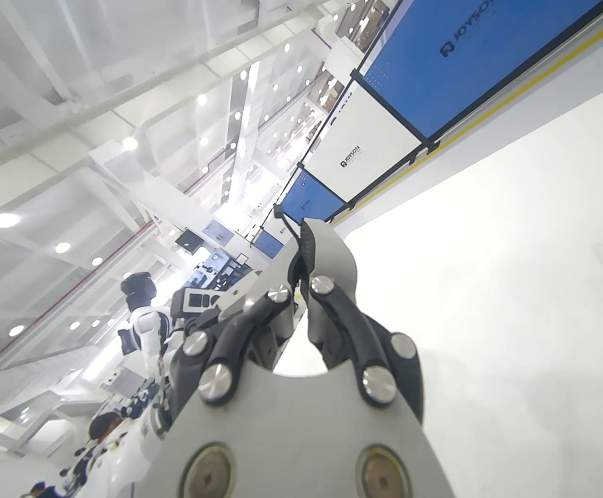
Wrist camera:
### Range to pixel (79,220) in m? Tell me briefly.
From where the picture was taken, pixel (79,220) is about 5.12 meters away.

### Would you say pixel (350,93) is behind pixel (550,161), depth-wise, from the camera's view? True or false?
true

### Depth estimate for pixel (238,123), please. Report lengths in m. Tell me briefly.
Pixel (238,123) has a depth from the camera of 7.22 meters.

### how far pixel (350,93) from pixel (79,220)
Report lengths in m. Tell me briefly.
Straight-line distance, pixel (350,93) to pixel (79,220): 6.80 meters.

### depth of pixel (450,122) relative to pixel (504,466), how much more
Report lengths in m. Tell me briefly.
The difference in camera distance, pixel (450,122) minus pixel (504,466), is 1.81 meters.

